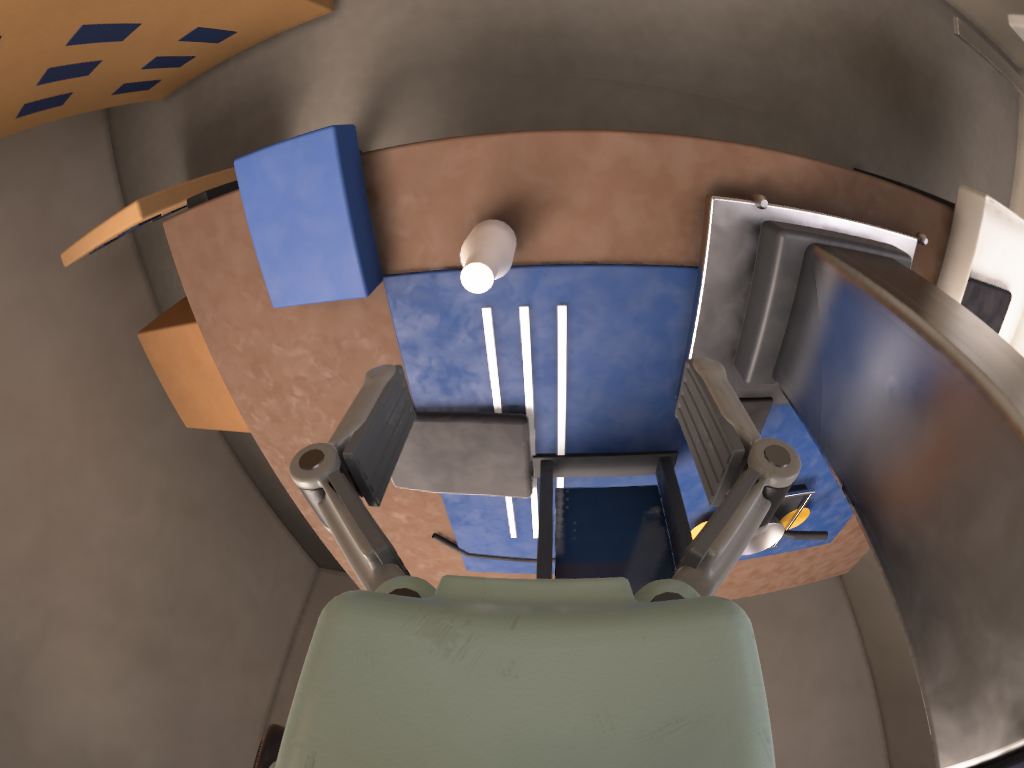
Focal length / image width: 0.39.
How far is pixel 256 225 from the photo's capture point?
0.407 m

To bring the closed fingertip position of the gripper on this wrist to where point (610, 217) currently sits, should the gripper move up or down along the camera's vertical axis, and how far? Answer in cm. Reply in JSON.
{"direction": "up", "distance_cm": 20.5}

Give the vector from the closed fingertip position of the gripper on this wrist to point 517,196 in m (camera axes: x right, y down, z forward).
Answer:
(-0.004, -0.226, 0.301)

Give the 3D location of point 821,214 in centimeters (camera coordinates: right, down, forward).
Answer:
(40.3, -22.1, 36.9)

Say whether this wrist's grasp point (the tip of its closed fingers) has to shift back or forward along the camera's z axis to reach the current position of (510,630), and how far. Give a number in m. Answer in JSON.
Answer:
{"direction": "back", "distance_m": 0.088}

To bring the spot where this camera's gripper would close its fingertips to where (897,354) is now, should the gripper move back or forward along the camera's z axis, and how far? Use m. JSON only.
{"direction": "forward", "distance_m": 0.086}

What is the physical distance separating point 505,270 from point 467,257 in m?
0.048

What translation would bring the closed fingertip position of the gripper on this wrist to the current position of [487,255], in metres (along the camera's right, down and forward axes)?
(-0.036, -0.130, 0.244)

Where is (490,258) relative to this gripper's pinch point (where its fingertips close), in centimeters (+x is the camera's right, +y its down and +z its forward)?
(-3.2, -12.6, 24.3)

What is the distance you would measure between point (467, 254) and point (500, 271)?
0.040 meters

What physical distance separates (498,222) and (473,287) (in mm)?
126

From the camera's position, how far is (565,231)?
1.505ft

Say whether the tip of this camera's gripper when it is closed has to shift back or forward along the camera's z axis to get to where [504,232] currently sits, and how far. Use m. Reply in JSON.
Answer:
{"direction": "forward", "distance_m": 0.291}

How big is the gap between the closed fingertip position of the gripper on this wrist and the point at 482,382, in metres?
0.462

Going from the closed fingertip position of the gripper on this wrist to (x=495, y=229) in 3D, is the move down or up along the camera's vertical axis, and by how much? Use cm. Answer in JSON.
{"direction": "up", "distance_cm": 17.5}

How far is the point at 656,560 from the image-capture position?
520mm

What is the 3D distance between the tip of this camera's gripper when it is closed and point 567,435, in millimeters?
523

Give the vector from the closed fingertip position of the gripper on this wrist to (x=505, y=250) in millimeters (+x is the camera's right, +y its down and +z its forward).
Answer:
(-18, -145, 272)

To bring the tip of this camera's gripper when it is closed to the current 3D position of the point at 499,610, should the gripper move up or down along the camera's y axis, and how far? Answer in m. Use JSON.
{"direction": "down", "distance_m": 0.032}

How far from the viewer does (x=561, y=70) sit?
2.840 feet
